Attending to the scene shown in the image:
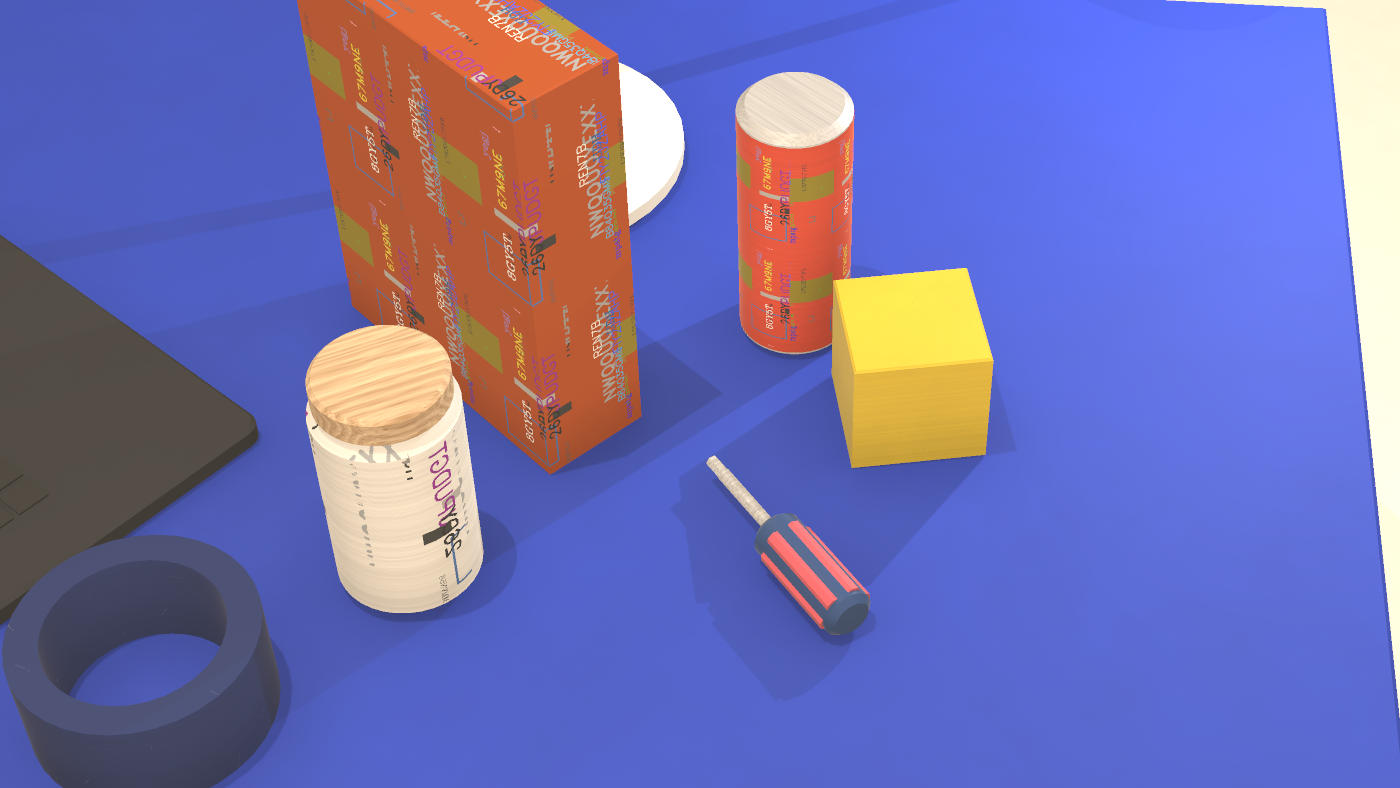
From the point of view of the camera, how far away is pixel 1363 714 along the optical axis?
0.955 meters

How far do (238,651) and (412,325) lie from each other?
221mm

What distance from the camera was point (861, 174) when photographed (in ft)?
3.969

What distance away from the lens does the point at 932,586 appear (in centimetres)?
101.0

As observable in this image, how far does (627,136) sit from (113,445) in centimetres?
31.3

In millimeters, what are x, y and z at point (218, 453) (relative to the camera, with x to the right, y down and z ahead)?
(-220, 27, 1065)

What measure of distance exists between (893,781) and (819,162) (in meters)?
0.275

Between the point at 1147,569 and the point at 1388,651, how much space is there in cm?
10.6

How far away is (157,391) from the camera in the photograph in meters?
1.092

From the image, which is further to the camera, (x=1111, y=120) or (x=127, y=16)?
(x=127, y=16)

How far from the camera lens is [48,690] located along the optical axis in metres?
0.922

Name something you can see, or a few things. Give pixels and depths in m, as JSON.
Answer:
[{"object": "can", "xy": [793, 208], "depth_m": 1.046}, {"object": "jar", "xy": [394, 468], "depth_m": 0.937}]

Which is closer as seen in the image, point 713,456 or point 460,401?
point 460,401

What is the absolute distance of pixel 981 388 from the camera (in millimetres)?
1033

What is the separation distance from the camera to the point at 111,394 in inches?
42.99

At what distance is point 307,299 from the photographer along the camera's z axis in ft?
3.783

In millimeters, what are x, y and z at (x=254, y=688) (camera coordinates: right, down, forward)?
(-180, 119, 941)

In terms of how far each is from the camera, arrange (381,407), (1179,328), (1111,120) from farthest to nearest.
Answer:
(1111,120), (1179,328), (381,407)
